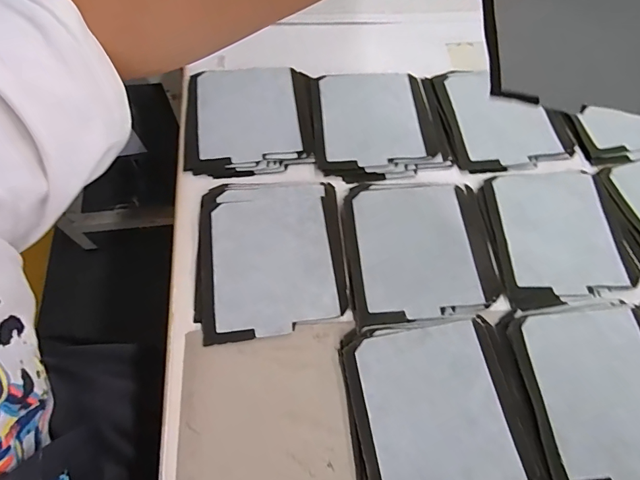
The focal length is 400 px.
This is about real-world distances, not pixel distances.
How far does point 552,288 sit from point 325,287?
213 millimetres

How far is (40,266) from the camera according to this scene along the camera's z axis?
3.545ft

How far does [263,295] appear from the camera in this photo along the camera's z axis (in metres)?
0.354

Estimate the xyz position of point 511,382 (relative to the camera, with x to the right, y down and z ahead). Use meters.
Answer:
(0.161, 0.120, 0.333)

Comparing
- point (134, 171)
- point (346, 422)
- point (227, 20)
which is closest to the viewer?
point (227, 20)

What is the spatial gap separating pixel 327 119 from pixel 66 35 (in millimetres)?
258

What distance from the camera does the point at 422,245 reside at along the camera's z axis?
38.7 cm

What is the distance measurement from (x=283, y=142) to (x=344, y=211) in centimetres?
10.3

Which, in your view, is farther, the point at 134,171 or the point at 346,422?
the point at 134,171

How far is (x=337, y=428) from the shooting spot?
1.043 ft

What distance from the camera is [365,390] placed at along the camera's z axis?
0.324 meters

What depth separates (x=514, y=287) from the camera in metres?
0.372

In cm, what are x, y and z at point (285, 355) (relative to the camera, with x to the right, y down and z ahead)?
(-2.9, 9.9, 33.9)

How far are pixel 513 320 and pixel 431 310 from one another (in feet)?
0.245

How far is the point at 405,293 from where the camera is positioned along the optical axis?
36.4cm

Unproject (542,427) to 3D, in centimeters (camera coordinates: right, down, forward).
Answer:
(17.7, 15.0, 31.7)

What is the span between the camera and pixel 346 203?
403mm

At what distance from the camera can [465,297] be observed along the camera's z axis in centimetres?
36.3

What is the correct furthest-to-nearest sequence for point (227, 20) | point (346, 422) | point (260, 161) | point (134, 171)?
1. point (134, 171)
2. point (260, 161)
3. point (346, 422)
4. point (227, 20)

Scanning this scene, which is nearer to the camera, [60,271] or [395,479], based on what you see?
[395,479]

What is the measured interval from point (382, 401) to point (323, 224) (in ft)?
0.549

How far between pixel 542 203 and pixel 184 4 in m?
0.366
